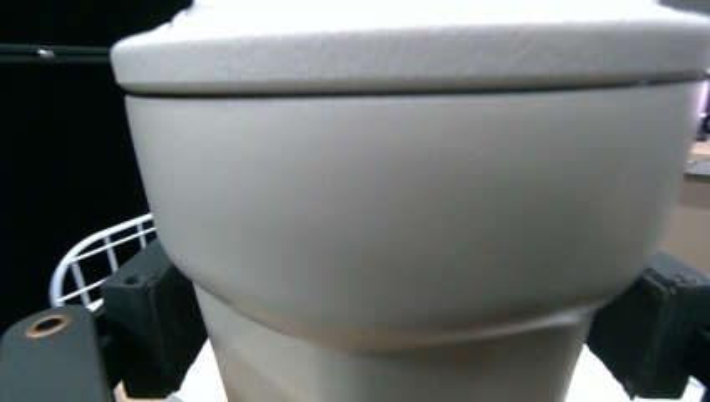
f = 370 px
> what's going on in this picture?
a close-up of a smooth white object with a flat top and a narrower base sitting between two black gripper jaws, with a white wire rack behind it on the left.
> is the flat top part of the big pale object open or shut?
it looks shut
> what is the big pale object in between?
the two black gripper jaws
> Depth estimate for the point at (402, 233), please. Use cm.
Somewhere near 4.3 centimeters.
